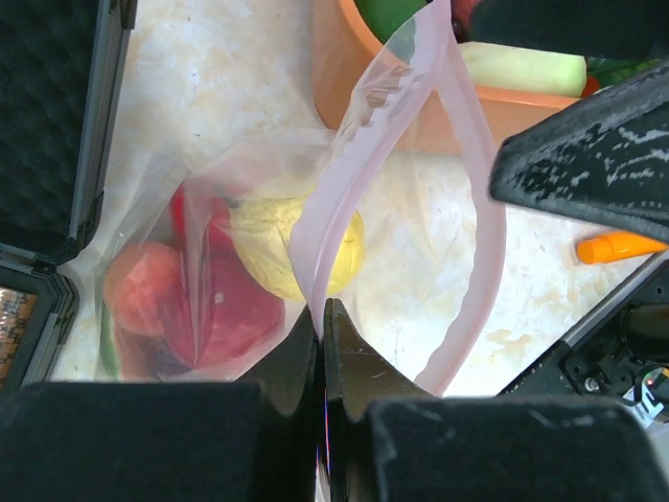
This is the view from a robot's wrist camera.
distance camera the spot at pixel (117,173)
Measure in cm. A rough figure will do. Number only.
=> 38
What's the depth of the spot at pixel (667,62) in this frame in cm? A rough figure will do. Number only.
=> 7
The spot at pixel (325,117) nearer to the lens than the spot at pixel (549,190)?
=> Nope
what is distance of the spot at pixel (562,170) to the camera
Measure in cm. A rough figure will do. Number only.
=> 8
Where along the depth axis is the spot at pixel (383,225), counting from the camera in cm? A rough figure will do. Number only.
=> 44
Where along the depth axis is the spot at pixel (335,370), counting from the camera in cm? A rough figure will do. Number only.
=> 9
